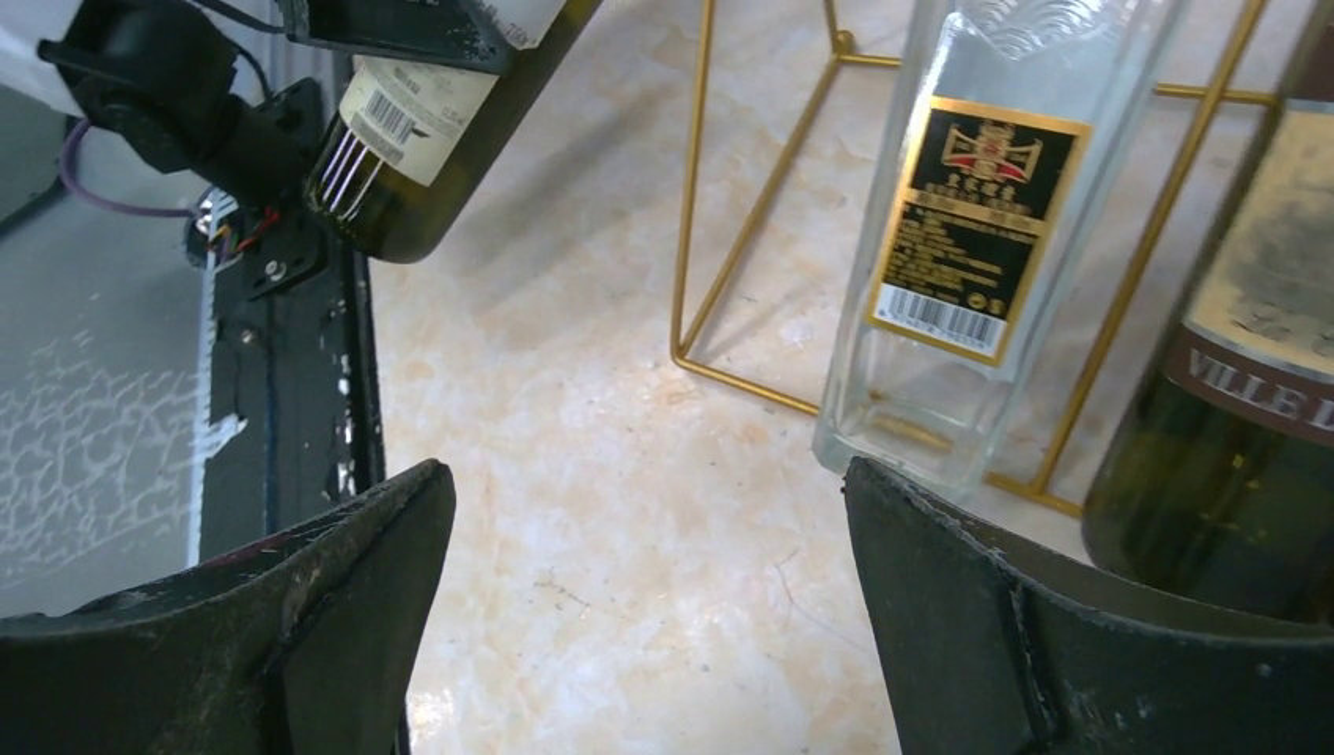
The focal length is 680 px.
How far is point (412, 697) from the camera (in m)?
0.338
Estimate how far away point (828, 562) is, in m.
0.290
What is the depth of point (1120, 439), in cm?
21.7
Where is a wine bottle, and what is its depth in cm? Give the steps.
Location: (1026, 77)
Edges: (873, 179), (1073, 262)
Size in the image = √((1073 − 873)² + (262 − 179)²) = 217 px
Physical size ≈ 6.2 cm
Depth = focal length × physical size / size in the image = 680 × 6.2 / 217 = 19.4 cm
